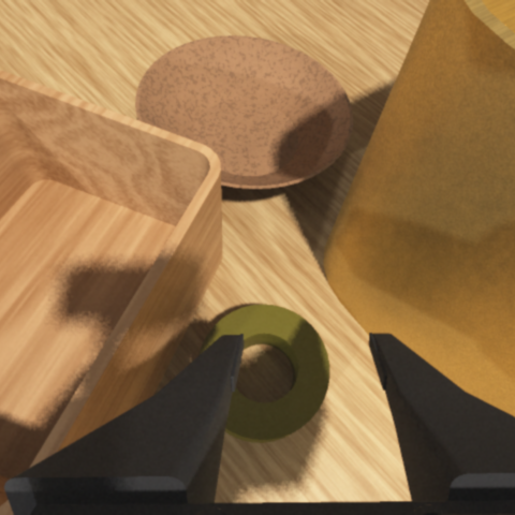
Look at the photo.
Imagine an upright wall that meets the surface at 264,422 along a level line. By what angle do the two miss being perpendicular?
~0 deg

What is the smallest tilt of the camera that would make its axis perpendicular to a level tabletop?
~29 deg

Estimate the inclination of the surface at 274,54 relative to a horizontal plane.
~47 deg

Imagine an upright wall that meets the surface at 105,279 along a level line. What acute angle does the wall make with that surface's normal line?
~0 deg

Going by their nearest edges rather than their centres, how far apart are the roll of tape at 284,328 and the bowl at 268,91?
~6.2 cm

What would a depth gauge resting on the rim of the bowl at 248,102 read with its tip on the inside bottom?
~2.7 cm

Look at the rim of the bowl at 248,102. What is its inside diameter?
~12.7 cm

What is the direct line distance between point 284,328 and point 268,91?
~17.6 cm

